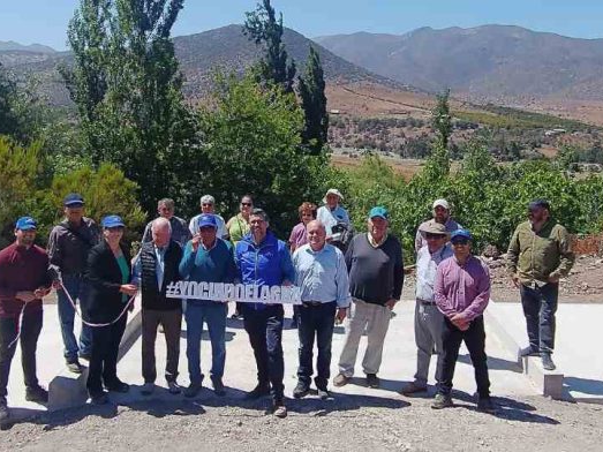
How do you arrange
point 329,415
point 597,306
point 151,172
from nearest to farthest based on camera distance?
point 329,415 < point 597,306 < point 151,172

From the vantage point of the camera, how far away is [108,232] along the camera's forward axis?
6.43 metres

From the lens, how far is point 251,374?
7.51 metres

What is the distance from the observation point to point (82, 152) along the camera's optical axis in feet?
65.2

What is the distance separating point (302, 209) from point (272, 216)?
11736mm

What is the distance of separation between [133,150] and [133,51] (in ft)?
8.04

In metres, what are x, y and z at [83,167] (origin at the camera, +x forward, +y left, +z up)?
(15.33, 4.44, 1.19)

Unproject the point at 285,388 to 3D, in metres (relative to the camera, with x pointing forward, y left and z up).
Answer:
(7.12, 0.15, -1.52)

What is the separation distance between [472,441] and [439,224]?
83.3 inches

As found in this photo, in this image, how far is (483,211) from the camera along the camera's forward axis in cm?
1621

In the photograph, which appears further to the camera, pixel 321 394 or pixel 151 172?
pixel 151 172

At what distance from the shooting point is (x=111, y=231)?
21.1 feet

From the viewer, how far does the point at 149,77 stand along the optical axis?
1873 cm

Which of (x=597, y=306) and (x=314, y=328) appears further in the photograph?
(x=597, y=306)

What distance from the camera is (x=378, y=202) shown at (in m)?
19.7

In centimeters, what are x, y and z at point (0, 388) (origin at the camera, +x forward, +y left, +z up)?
(624, 250, -135)

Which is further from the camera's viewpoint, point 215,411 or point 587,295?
point 587,295

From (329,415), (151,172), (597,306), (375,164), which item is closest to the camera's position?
(329,415)

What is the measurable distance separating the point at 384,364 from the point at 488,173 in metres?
16.3

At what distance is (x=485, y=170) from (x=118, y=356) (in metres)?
18.1

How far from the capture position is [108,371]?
6766 mm

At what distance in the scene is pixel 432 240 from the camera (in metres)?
6.85

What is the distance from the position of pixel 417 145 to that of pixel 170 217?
6273cm
